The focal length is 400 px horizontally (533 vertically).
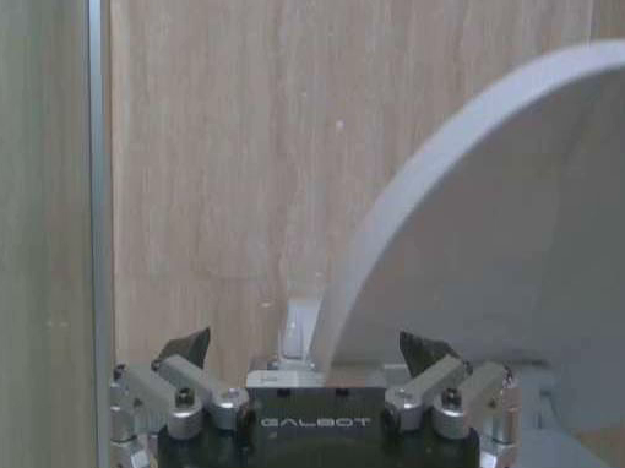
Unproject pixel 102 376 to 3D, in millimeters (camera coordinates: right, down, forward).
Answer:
(-439, 224, 813)

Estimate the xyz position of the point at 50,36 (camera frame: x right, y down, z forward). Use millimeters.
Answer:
(-424, -240, 613)

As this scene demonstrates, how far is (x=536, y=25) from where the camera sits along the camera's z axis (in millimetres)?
866

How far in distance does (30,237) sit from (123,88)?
0.981ft

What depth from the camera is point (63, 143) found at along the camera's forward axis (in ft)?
2.243

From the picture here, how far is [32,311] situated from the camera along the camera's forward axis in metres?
0.658

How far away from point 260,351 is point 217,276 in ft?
0.507

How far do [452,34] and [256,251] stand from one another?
21.43 inches

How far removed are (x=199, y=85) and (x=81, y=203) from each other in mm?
295

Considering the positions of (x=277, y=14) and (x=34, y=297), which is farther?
(x=277, y=14)

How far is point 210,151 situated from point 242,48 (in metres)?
0.174

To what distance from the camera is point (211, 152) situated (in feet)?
2.713

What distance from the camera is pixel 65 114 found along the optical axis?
0.672 m

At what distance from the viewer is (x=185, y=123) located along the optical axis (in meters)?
0.816

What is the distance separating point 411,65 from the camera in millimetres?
850

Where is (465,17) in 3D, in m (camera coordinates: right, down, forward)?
(0.324, -0.346, 0.850)

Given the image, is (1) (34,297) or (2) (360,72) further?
(2) (360,72)

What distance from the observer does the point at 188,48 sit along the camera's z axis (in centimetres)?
80.4

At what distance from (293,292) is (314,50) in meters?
0.389

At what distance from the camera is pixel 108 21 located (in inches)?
30.34
